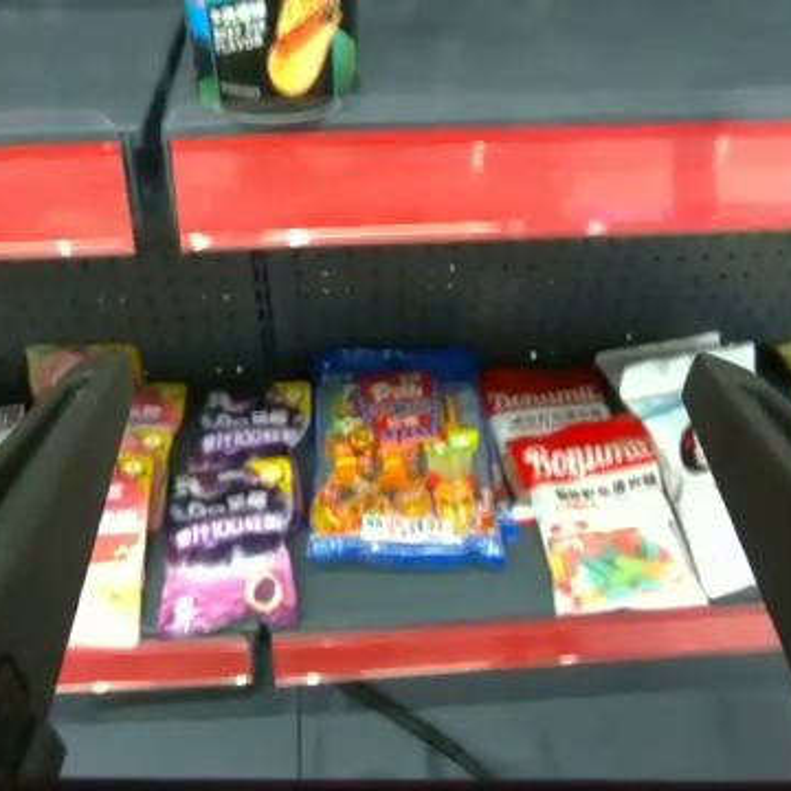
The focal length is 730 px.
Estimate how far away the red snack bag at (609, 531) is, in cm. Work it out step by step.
True span ~ 15.9 cm
Opposite edges: (580, 425), (631, 607)
Span in pixels = sqrt((631 - 580)**2 + (607 - 425)**2) = 189 px
Distance from the camera = focal length * true span / span in pixels = 730 * 15.9 / 189 = 61.4 cm
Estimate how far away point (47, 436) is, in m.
0.100
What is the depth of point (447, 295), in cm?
69.5
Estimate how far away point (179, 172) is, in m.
0.271
